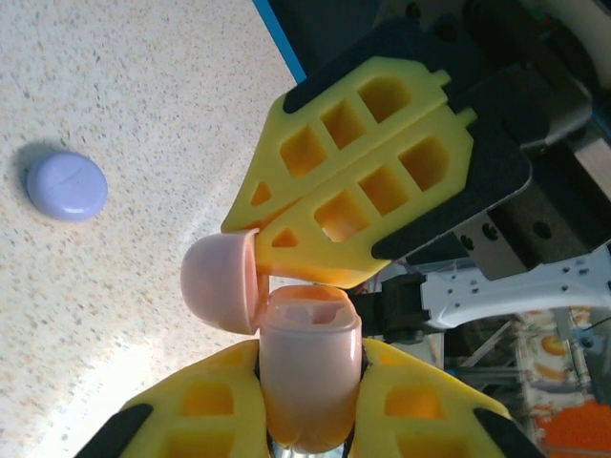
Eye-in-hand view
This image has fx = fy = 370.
<question>the lid at (221,294) further from lens than the purple case at (68,186)
Yes or no?</question>
<answer>No.</answer>
<question>From where the camera sits, does point (368,380) lie nearer than point (93,379)? Yes or no?</question>
<answer>Yes.</answer>
<question>Point (578,204) is how far from the camera in millimetres?</question>
<answer>103 millimetres.</answer>
<question>Would point (493,354) be more than 1500 millimetres from the camera in this shot? Yes or no?</question>
<answer>Yes.</answer>
<question>Determine whether point (230,132) or point (21,428) is closer to the camera.</question>
<answer>Point (21,428).</answer>
<question>Give the depth of point (206,74) relative to the camera. (in millimetres)</question>
<answer>417 millimetres.</answer>
